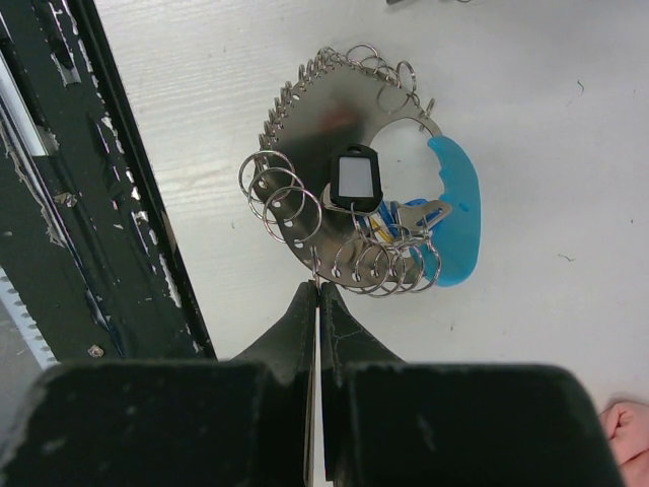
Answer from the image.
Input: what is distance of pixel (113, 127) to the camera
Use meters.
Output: About 0.257 m.
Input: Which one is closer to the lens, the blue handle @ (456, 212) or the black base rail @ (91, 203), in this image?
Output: The blue handle.
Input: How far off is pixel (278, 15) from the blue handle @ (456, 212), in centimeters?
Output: About 16.1 cm.
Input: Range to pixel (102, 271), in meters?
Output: About 0.295 m.
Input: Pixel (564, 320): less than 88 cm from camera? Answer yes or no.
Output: Yes.
